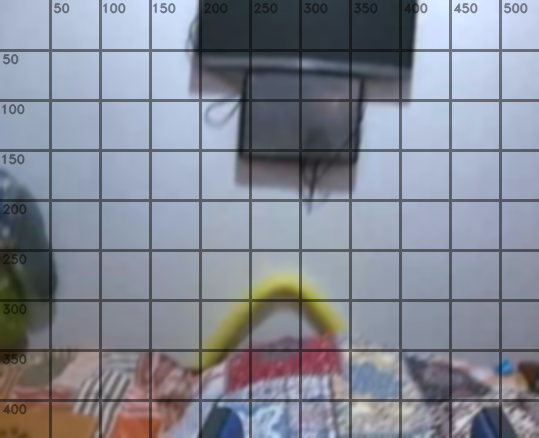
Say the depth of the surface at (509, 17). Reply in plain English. The camera is separated from the surface at (509, 17) by 1.57 metres.
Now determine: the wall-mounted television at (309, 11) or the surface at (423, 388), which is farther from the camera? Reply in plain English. Between the wall-mounted television at (309, 11) and the surface at (423, 388), the object deeper in the scene is the wall-mounted television at (309, 11).
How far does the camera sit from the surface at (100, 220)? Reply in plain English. Measured from the camera, the surface at (100, 220) is 1.70 metres away.
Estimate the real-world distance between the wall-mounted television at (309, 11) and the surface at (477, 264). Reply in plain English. The 3D distance between the wall-mounted television at (309, 11) and the surface at (477, 264) comes to 1.11 metres.
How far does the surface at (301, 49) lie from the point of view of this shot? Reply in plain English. The distance from the camera to the surface at (301, 49) is 1.55 metres.
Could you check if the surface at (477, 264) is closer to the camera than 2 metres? yes
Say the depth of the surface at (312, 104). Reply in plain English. The range from the camera to the surface at (312, 104) is 1.57 metres.
